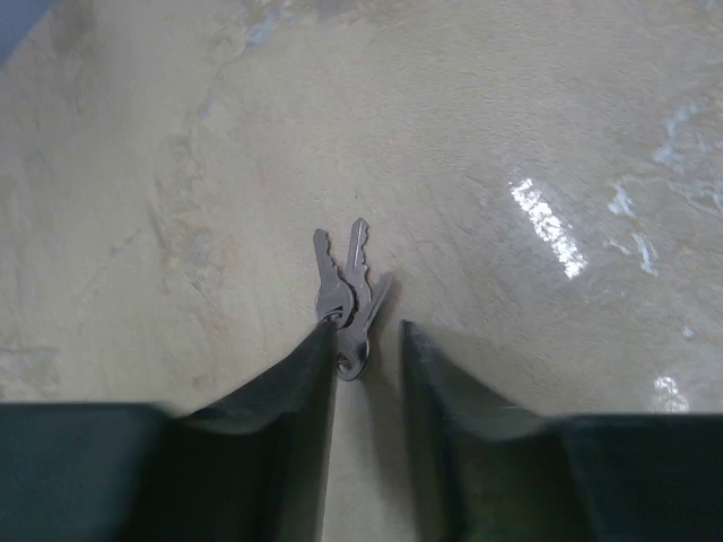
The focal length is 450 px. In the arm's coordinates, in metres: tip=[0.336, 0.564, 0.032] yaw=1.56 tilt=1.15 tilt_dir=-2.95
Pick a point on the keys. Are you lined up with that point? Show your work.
Keys: at (346, 298)
Where the gripper would land if lowered straight down: (378, 334)
Gap right in the image ≈ -0.011 m
Gap up in the image ≈ 0.013 m
Image right, in the arm's axes = (cos(yaw), sin(yaw)) = (cos(1.56), sin(1.56)) = (0.011, 1.000)
Image up, in the arm's axes = (-sin(yaw), cos(yaw)) = (-1.000, 0.011)
Move = gap right × image right + gap up × image up = -0.011 × (0.011, 1.000) + 0.013 × (-1.000, 0.011) = (-0.013, -0.011) m
New position = tip + move = (0.336, 0.564) + (-0.013, -0.011) = (0.323, 0.553) m
Distance to move = √((-0.013)² + (-0.011)²) = 0.017 m
Lined up (within 0.02 m)? 0.017 < 0.02, so yes
